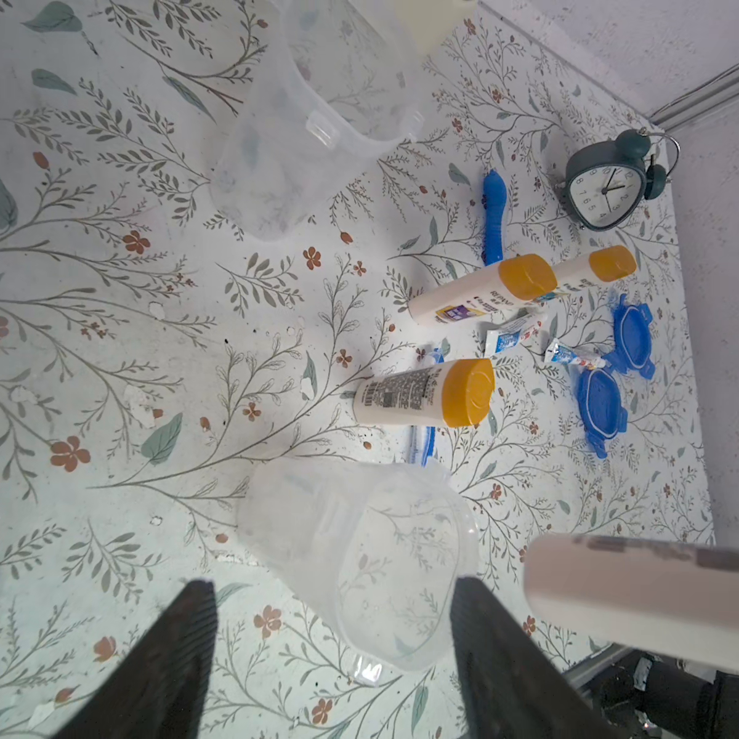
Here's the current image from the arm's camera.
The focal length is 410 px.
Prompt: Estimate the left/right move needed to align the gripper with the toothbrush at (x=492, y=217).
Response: right by 15 centimetres

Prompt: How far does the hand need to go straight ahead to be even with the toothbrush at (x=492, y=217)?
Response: around 38 centimetres

